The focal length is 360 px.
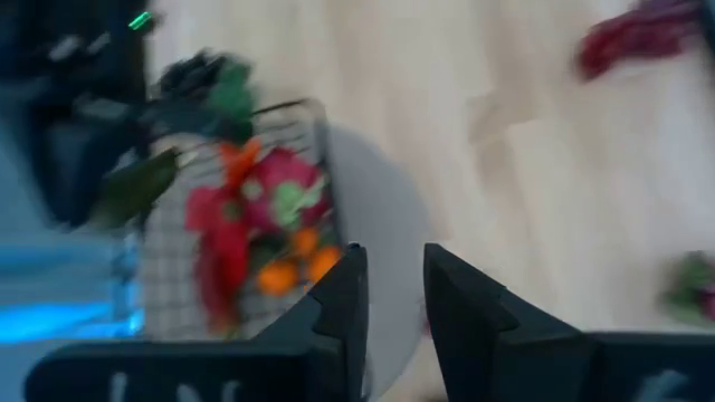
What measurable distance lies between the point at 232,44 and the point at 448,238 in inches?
16.36

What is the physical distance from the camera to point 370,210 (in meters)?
0.448

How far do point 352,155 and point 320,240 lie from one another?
0.406ft

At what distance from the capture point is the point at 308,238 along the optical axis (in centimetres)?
39.8

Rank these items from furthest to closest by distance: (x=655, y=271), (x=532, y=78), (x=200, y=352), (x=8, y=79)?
(x=532, y=78)
(x=655, y=271)
(x=8, y=79)
(x=200, y=352)

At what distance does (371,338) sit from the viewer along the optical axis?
0.417 metres

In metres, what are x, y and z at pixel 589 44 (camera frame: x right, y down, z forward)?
(0.277, -0.185, 0.419)

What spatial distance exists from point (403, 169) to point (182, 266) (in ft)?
1.020

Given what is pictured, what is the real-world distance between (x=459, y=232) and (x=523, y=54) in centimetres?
24.8

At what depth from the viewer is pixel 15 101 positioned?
19.4 cm

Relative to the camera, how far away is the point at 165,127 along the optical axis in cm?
21.5

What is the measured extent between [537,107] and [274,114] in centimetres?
34.4

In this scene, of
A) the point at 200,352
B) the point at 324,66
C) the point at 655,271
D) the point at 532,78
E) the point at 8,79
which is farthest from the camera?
the point at 324,66

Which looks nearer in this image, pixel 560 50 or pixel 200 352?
pixel 200 352

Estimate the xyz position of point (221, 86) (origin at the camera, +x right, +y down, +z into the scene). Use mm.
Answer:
(-118, -101, 314)

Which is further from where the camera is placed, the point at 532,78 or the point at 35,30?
the point at 532,78

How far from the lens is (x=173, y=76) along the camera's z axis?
48.2 centimetres

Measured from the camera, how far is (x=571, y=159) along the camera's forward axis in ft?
1.398

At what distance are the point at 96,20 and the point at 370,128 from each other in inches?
12.52

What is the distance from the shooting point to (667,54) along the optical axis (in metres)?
0.421

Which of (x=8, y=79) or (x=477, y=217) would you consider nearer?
(x=8, y=79)

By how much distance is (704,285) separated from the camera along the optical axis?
351 mm

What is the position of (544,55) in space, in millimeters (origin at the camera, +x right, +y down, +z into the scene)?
(242, -187, 456)
